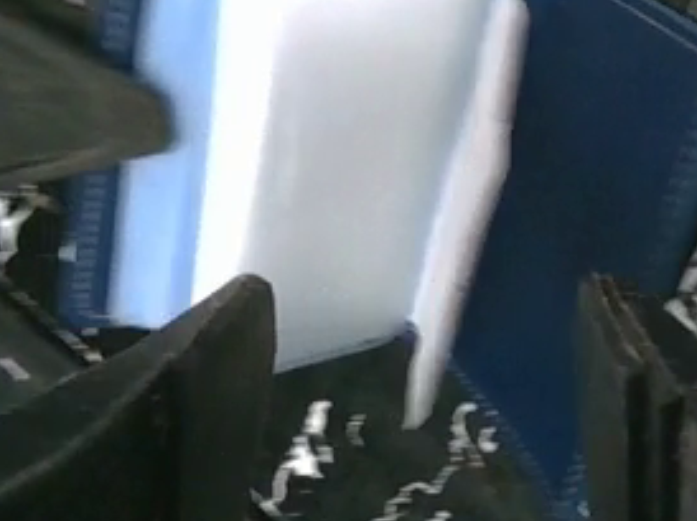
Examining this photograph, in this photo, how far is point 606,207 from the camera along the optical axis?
21.6cm

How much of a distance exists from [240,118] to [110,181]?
3.4 cm

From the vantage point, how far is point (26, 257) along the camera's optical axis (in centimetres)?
33.3

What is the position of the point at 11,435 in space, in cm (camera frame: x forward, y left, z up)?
(9.0, 2.8, -1.5)

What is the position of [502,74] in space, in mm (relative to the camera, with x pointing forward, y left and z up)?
(216, -34, 41)

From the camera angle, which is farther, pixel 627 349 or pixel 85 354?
pixel 85 354

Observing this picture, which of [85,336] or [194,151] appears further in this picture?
[85,336]

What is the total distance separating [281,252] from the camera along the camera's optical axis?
20.9cm

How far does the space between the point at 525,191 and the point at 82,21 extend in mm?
101

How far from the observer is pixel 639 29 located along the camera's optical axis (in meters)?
0.200

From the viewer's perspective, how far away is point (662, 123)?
0.666ft

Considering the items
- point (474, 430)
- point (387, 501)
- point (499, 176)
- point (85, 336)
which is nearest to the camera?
point (499, 176)

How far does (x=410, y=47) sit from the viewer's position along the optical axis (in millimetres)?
201

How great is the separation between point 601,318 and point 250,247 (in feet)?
0.293

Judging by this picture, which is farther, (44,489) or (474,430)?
(474,430)

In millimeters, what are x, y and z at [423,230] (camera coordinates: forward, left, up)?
(230, -18, 7)

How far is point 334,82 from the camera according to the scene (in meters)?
0.196

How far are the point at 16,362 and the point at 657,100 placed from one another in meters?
0.241

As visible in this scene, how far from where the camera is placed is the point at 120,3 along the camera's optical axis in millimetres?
192

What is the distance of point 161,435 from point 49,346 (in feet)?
0.821

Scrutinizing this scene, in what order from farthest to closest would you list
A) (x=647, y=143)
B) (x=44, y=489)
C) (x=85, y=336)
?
1. (x=85, y=336)
2. (x=647, y=143)
3. (x=44, y=489)

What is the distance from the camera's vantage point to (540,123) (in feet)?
0.720

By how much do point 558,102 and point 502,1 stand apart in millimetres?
26
